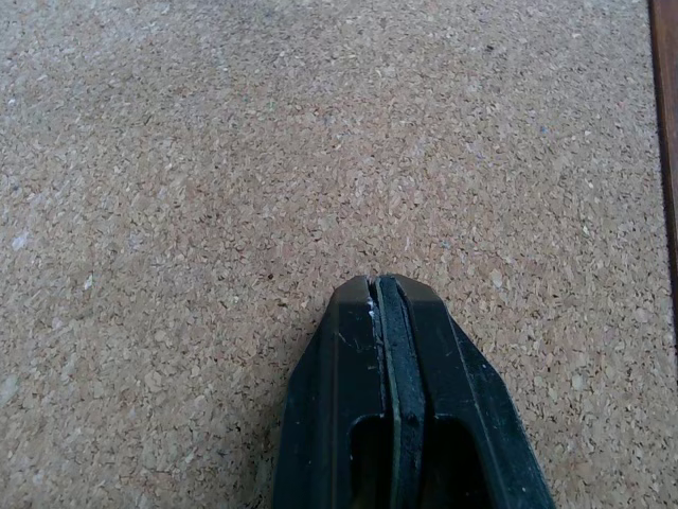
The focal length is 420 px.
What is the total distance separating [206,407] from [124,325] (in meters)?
0.029

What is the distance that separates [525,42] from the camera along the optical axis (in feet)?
0.474

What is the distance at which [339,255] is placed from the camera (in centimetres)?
10.9

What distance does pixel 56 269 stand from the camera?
10.6 centimetres

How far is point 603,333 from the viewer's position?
10.2 centimetres

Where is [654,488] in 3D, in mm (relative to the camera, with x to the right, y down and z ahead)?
(67, 50, 88)

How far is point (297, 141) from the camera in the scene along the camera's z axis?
0.409 feet

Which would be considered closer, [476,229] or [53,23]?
[476,229]

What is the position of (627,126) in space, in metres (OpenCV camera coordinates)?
(0.090, -0.041, 0.129)

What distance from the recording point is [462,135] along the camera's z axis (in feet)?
0.416

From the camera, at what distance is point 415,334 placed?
0.070m

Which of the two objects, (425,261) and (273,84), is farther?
(273,84)

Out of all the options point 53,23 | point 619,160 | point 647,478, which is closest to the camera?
point 647,478

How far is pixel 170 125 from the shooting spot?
12.6 cm

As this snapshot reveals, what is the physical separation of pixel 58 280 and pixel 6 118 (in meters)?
0.061

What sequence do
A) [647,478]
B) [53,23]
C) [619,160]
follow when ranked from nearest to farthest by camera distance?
[647,478], [619,160], [53,23]

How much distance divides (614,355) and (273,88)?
0.122 metres

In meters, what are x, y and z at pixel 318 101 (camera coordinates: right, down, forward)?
(-0.007, -0.049, 0.131)

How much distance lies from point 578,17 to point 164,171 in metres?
0.154

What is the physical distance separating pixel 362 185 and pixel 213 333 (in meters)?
0.056

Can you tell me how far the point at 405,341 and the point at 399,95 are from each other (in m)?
0.091

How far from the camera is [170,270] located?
107 millimetres

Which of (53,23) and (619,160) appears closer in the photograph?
(619,160)
